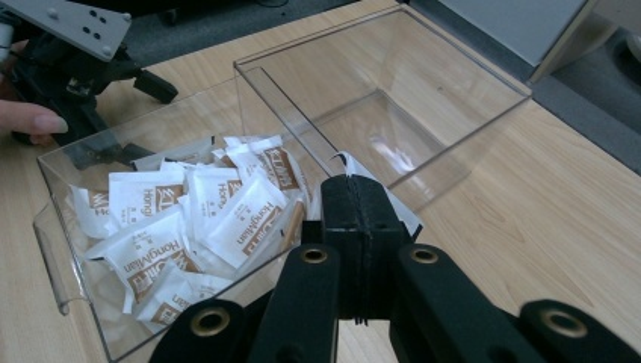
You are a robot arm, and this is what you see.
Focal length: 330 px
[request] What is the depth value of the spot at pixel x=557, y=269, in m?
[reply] about 0.301 m
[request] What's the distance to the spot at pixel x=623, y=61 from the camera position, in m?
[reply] about 1.546 m
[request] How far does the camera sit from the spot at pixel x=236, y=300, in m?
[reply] about 0.209 m
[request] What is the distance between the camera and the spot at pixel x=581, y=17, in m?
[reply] about 1.176 m
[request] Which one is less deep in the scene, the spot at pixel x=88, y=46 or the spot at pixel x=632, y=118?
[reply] the spot at pixel x=88, y=46
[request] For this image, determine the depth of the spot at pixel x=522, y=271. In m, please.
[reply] about 0.297 m
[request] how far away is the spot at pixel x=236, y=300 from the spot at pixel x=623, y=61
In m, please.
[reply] about 2.101 m
